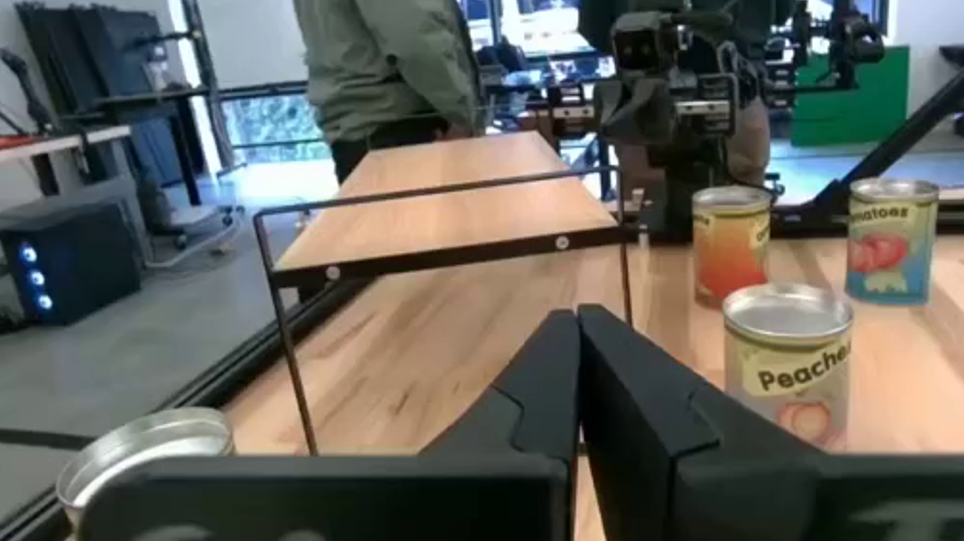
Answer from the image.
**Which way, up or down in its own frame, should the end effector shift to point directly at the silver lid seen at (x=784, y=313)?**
Down.

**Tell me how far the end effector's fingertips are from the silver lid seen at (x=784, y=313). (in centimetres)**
27.8 centimetres.

